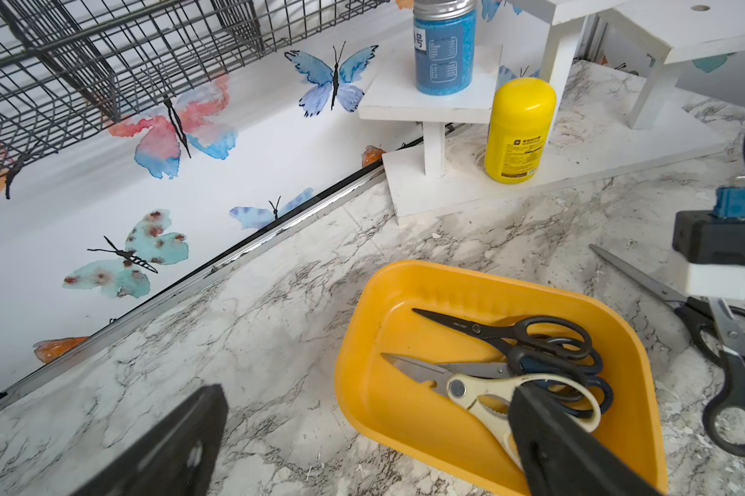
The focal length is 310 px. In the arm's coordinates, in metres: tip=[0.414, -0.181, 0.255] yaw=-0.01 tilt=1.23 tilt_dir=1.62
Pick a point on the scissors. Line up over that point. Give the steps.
Scissors: at (460, 387)
Spot straight below the gripper: (414, 488)
Offset right in the image ≈ 0.053 m
Offset up in the image ≈ 0.072 m
Image right, in the arm's axes = (cos(yaw), sin(yaw)) = (cos(-0.01), sin(-0.01)) = (1.000, -0.010)
Image up, in the arm's axes = (-sin(yaw), cos(yaw)) = (0.010, 1.000)
Move = offset right * image right + offset up * image up = 0.053 * (1.000, -0.010) + 0.072 * (0.010, 1.000) = (0.054, 0.071) m
New position = tip + move = (0.414, -0.181) + (0.054, 0.071) = (0.468, -0.110) m
Length of the move = sqrt(0.054^2 + 0.071^2) = 0.089 m
Already lined up (within 0.02 m)? 0.089 >= 0.02, so no
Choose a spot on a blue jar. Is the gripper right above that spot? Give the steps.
Blue jar: at (445, 17)
Spot straight below the gripper: (414, 488)
Offset right in the image ≈ 0.080 m
Offset up in the image ≈ 0.315 m
Image right, in the arm's axes = (cos(yaw), sin(yaw)) = (cos(-0.01), sin(-0.01)) = (1.000, -0.010)
Image up, in the arm's axes = (-sin(yaw), cos(yaw)) = (0.010, 1.000)
Move = offset right * image right + offset up * image up = 0.080 * (1.000, -0.010) + 0.315 * (0.010, 1.000) = (0.083, 0.314) m
New position = tip + move = (0.414, -0.181) + (0.083, 0.314) = (0.497, 0.133) m
Length of the move = sqrt(0.083^2 + 0.314^2) = 0.325 m
Lined up (within 0.02 m)? 0.325 >= 0.02, so no
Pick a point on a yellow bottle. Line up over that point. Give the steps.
Yellow bottle: at (523, 106)
Spot straight below the gripper: (414, 488)
Offset right in the image ≈ 0.174 m
Offset up in the image ≈ 0.319 m
Image right, in the arm's axes = (cos(yaw), sin(yaw)) = (cos(-0.01), sin(-0.01)) = (1.000, -0.010)
Image up, in the arm's axes = (-sin(yaw), cos(yaw)) = (0.010, 1.000)
Move = offset right * image right + offset up * image up = 0.174 * (1.000, -0.010) + 0.319 * (0.010, 1.000) = (0.177, 0.317) m
New position = tip + move = (0.414, -0.181) + (0.177, 0.317) = (0.591, 0.136) m
Length of the move = sqrt(0.177^2 + 0.317^2) = 0.363 m
Already lined up (within 0.02 m)? 0.363 >= 0.02, so no
